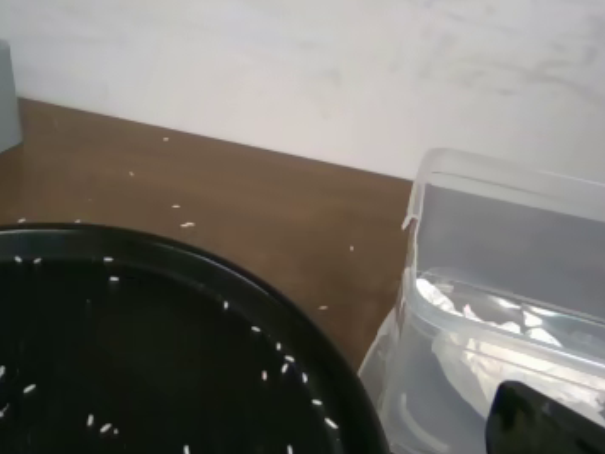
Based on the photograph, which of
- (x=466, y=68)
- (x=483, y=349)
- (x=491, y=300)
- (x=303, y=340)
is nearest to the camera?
(x=483, y=349)

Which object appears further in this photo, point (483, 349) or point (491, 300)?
point (491, 300)

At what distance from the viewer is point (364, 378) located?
34.6cm

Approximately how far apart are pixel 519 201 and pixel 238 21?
344 millimetres

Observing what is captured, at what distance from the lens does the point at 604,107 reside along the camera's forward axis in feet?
1.863

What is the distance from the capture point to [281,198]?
0.540 meters

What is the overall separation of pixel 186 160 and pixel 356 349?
0.971 feet

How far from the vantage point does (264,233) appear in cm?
47.8

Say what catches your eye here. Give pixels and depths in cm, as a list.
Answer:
- tub (585,325): 42.9 cm

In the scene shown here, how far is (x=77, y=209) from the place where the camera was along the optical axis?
0.455 metres

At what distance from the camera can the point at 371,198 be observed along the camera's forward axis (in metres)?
0.574

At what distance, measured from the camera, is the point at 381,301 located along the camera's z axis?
0.427 metres

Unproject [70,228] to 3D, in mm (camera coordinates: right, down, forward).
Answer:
(-174, 2, 395)

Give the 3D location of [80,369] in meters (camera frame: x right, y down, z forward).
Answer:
(-0.127, 0.082, 0.305)

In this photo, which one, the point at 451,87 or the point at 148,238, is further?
the point at 451,87

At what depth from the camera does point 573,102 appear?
570 mm

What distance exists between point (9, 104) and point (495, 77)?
0.487 metres

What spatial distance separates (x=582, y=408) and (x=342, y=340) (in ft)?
0.521
